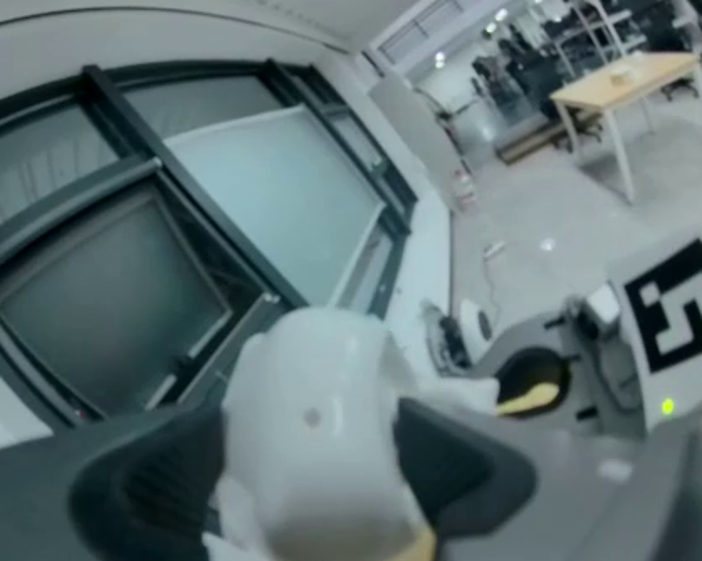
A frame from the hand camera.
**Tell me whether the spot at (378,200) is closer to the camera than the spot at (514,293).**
No.

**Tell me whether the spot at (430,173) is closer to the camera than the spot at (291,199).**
No.

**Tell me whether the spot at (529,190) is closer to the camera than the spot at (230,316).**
No.

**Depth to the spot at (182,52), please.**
3.1 ft.

